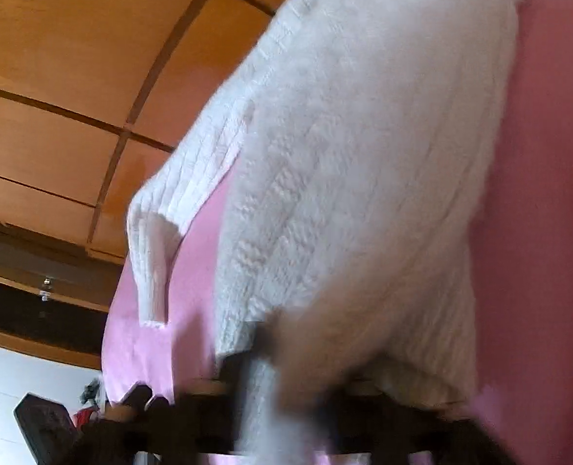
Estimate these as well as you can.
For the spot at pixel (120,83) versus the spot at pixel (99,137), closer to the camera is the spot at pixel (120,83).
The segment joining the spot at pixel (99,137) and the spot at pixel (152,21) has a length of 30.5 centimetres.
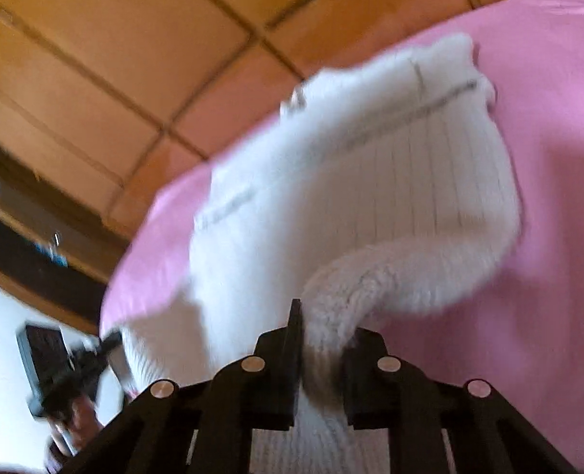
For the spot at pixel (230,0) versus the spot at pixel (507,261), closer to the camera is the spot at pixel (507,261).
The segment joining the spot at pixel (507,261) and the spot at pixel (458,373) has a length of 6.9 centimetres.
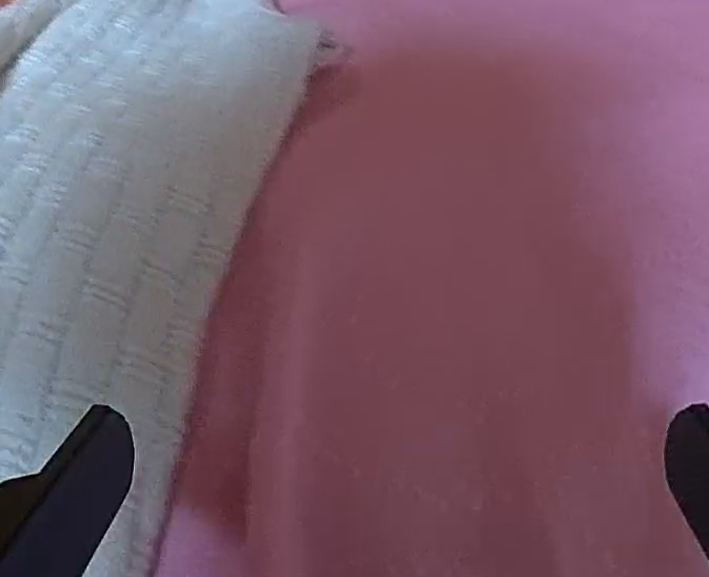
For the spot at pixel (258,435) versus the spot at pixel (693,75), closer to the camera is the spot at pixel (258,435).
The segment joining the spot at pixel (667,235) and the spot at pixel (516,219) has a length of 6.1 centimetres.
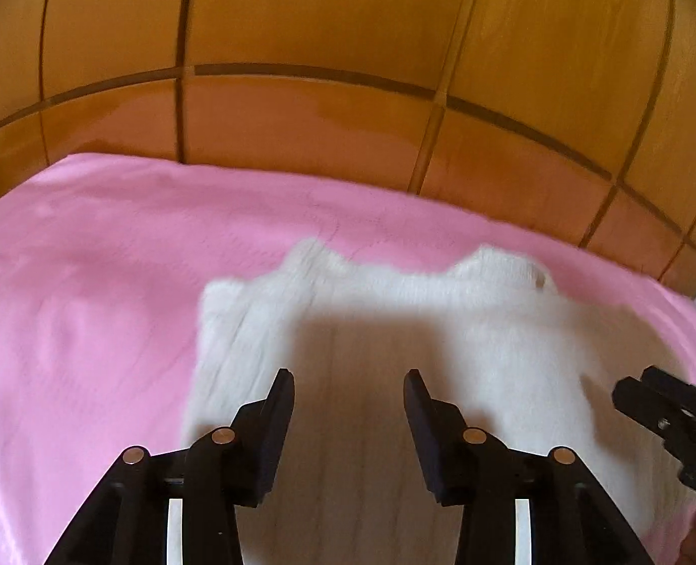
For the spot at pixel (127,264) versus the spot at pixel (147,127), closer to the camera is the spot at pixel (127,264).
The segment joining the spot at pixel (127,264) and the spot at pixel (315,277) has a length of 17.9 centimetres.
